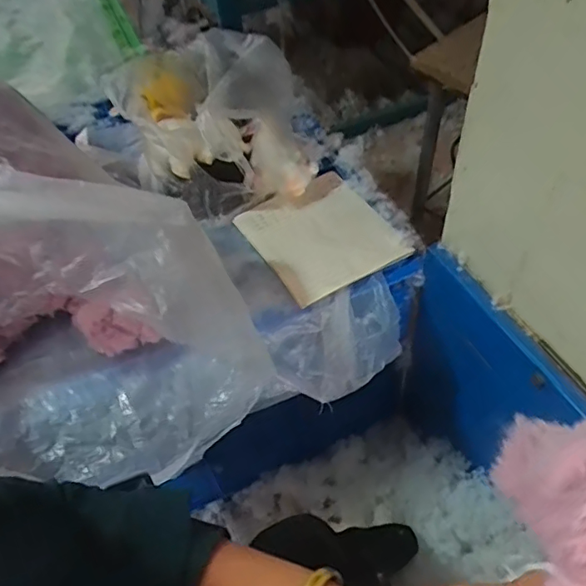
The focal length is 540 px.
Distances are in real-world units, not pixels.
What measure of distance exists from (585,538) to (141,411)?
45.8 centimetres

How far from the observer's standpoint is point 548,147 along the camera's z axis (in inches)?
18.71

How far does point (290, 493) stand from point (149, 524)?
642 mm

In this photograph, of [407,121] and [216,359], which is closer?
[216,359]

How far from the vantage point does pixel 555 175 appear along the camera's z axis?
1.587ft

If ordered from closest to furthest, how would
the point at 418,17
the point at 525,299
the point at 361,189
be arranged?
the point at 525,299 → the point at 361,189 → the point at 418,17

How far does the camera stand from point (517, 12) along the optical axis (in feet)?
1.375

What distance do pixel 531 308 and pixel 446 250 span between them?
0.119m

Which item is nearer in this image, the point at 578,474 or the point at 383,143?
the point at 578,474

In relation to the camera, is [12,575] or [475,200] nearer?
[12,575]

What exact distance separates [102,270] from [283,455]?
53.3 cm

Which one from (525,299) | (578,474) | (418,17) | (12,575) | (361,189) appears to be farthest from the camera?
(418,17)

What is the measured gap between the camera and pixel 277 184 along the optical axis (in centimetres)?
73.9

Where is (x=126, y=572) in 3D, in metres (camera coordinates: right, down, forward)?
(-0.094, 0.159, 0.306)

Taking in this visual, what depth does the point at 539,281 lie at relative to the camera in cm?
53.9

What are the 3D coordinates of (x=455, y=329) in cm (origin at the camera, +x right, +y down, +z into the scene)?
(21.9, 4.9, 72.4)

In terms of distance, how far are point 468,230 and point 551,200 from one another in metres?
0.113

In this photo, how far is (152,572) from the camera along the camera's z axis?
30.6 centimetres

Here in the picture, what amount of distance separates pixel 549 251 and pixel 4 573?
0.495m

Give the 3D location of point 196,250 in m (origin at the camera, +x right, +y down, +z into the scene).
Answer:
(-0.094, -0.041, 0.527)

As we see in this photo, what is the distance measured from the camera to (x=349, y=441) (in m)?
0.945

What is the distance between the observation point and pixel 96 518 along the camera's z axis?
0.332m

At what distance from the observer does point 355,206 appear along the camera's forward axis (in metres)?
0.714
